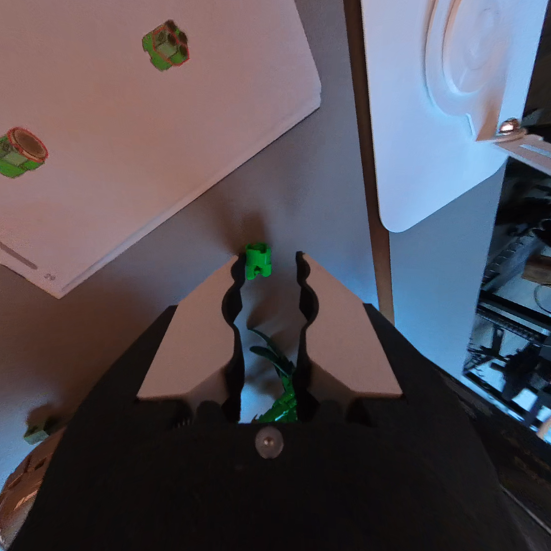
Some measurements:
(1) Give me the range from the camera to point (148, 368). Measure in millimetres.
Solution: 69 mm
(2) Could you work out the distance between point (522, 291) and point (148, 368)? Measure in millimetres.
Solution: 3541 mm
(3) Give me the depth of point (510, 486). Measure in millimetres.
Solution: 113 mm
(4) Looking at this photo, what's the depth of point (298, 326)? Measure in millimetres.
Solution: 207 mm
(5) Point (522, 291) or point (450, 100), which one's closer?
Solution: Point (450, 100)
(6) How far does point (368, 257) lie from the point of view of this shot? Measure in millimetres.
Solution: 210 mm
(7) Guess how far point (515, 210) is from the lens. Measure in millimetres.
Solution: 1667 mm
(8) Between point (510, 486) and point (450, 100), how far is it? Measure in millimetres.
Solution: 228 mm
